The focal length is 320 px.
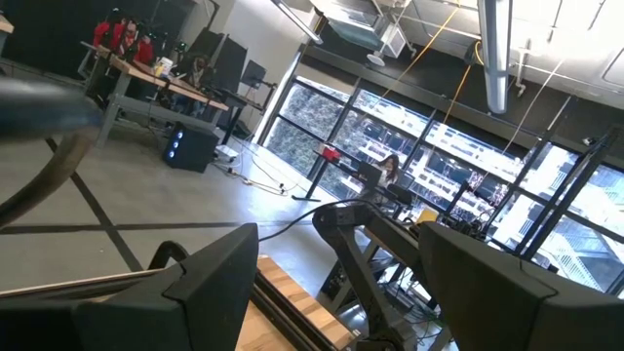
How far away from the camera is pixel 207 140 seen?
11.768ft

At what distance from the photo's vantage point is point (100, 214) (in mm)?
2135

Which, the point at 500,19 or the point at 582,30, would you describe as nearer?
the point at 500,19

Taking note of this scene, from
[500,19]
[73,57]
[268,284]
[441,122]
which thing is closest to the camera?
[268,284]

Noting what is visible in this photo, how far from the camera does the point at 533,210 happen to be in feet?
12.049

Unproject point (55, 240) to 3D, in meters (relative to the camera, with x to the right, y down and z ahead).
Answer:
(-1.425, 0.340, 1.720)

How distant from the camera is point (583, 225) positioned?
3.486m

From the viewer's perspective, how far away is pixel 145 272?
1.930 ft

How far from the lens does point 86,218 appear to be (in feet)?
6.629

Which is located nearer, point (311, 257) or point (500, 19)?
point (500, 19)

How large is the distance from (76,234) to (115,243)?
0.687 feet

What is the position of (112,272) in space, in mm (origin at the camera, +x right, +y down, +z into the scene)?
(-1104, 515, 1716)

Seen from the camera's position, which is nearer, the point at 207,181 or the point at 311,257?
the point at 311,257

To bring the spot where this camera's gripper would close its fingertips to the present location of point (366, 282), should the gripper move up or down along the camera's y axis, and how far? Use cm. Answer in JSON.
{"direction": "down", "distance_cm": 17.6}

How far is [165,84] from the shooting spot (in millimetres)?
2931

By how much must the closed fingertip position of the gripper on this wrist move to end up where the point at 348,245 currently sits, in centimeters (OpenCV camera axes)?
(5.8, 11.2, 51.5)

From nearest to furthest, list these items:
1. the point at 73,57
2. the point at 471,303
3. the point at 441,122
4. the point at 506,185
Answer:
the point at 471,303 < the point at 73,57 < the point at 506,185 < the point at 441,122

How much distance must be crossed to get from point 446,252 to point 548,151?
4.586 metres

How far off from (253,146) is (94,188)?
3232 mm

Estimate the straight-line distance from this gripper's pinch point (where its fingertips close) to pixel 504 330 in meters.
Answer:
0.054

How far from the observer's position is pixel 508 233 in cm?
373.9

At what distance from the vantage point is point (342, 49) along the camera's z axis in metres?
5.125

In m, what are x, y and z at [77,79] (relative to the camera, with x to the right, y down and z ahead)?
(-2.665, -1.117, 3.521)

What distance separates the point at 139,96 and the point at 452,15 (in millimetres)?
3582

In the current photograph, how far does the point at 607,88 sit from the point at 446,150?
1.753m

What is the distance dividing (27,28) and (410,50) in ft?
14.941

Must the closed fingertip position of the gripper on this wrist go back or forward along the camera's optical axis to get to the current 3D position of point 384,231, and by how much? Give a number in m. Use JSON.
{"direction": "forward", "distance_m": 0.481}
